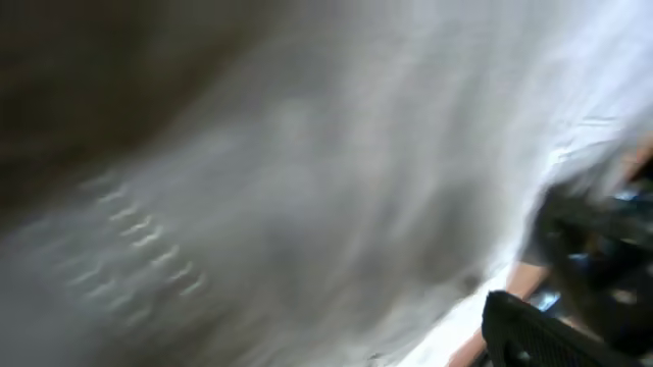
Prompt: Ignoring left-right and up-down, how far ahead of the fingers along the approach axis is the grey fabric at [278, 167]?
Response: 0.009 meters

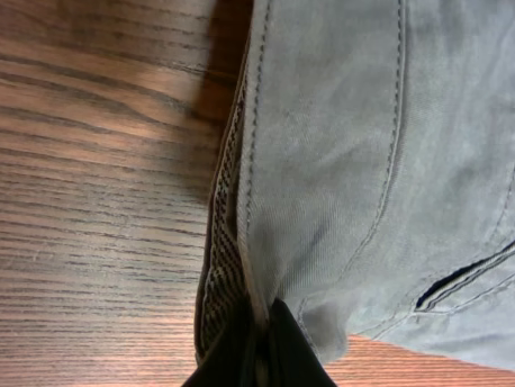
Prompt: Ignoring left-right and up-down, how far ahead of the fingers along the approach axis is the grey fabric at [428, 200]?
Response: 0.063 meters

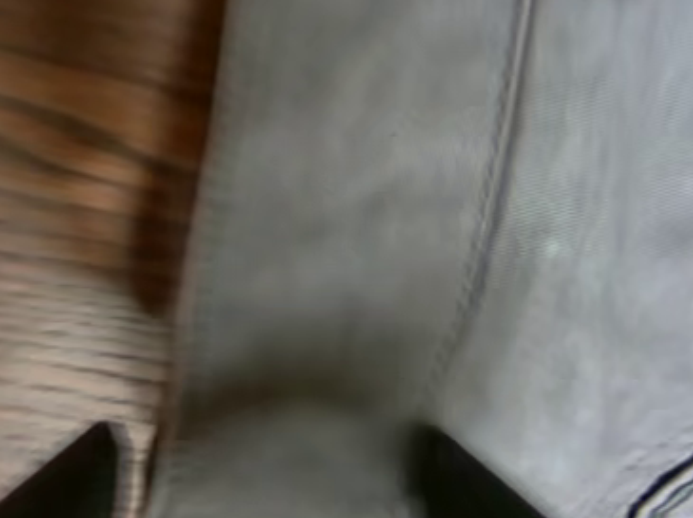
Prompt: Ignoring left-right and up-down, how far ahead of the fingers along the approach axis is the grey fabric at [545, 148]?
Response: 0.039 meters

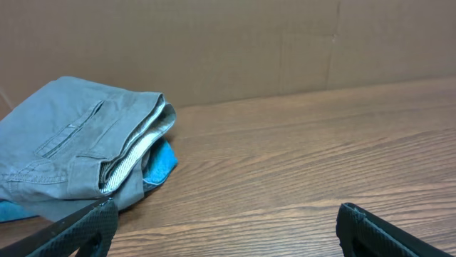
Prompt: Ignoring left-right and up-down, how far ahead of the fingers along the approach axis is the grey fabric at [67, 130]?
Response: 0.228 meters

